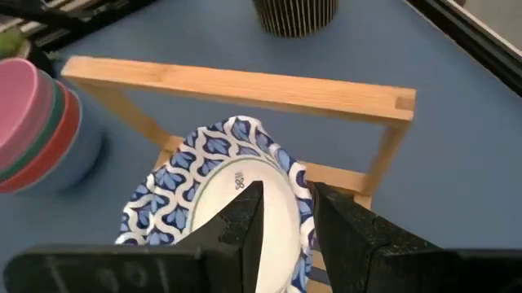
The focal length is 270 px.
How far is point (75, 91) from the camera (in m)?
0.466
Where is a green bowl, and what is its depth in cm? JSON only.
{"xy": [38, 143], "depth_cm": 27.5}
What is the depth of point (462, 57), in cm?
34.2
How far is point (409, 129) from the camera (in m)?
0.311
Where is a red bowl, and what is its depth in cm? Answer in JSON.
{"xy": [42, 163], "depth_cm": 28.4}
